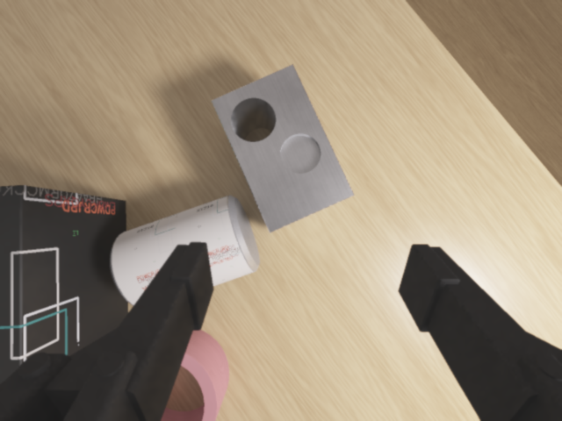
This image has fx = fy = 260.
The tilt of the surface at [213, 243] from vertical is 88°.
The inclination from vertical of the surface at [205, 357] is 0°.
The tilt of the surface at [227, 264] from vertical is 55°.
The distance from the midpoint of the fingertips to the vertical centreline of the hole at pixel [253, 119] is 10.9 cm.
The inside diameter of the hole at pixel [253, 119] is 3.8 cm.
